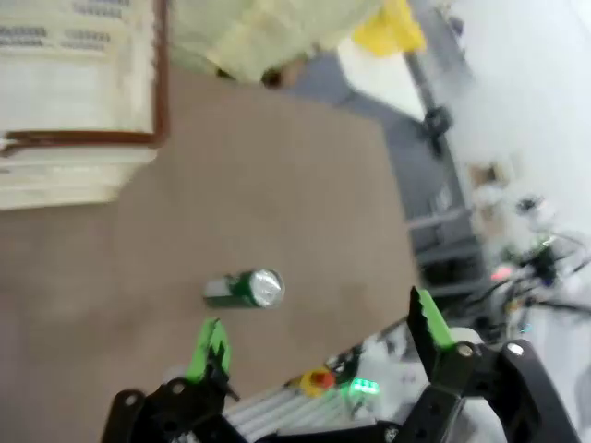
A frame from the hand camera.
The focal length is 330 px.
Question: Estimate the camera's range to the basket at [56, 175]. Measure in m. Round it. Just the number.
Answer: 0.27

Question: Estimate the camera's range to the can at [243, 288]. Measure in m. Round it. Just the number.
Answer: 0.41

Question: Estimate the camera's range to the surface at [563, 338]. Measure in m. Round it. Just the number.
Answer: 1.97

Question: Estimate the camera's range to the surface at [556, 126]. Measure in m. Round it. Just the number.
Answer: 3.14

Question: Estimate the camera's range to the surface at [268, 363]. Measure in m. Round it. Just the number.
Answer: 0.55

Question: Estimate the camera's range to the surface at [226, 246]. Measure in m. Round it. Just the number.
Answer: 0.54

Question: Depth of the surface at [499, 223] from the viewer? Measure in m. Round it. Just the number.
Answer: 2.65

